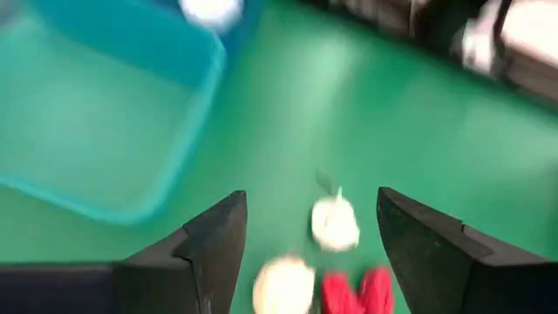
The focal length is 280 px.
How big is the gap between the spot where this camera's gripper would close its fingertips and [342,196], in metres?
0.13

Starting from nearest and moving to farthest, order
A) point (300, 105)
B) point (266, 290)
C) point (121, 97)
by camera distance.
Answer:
point (266, 290) < point (121, 97) < point (300, 105)

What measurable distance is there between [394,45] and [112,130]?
0.29m

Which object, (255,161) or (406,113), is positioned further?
(406,113)

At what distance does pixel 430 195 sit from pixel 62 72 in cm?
32.2

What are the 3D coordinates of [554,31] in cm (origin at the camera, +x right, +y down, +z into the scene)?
(37.0, -16.6, 37.3)

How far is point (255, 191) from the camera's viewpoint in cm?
21.8

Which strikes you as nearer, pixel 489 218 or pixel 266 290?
pixel 266 290

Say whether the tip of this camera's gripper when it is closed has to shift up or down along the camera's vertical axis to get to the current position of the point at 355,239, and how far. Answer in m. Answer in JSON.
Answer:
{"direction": "down", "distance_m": 0.046}

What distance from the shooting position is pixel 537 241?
0.27 meters

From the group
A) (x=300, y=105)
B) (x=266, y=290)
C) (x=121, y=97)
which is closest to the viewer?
(x=266, y=290)

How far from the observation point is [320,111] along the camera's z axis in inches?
10.16

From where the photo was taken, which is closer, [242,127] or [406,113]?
[242,127]

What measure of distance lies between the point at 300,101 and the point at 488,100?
23.2 cm

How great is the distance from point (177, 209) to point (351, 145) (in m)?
0.16

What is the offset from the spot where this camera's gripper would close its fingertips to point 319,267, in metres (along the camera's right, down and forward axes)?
(0.020, 0.064, 0.100)

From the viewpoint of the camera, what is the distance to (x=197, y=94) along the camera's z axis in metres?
0.23

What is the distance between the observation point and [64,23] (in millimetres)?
202

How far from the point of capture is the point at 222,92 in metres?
0.24

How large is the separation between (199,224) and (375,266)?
18.8 cm

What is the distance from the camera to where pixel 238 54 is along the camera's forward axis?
25.7 cm

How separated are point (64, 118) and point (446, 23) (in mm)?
347

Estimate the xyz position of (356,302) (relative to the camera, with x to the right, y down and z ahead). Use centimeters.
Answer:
(5.4, 10.2, 19.5)

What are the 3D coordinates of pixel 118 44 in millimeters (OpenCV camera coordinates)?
(-117, -82, 204)

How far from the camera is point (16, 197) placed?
177mm

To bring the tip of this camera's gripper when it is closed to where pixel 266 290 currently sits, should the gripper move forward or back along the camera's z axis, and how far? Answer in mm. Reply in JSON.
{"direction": "forward", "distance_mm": 61}

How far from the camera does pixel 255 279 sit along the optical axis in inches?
7.70
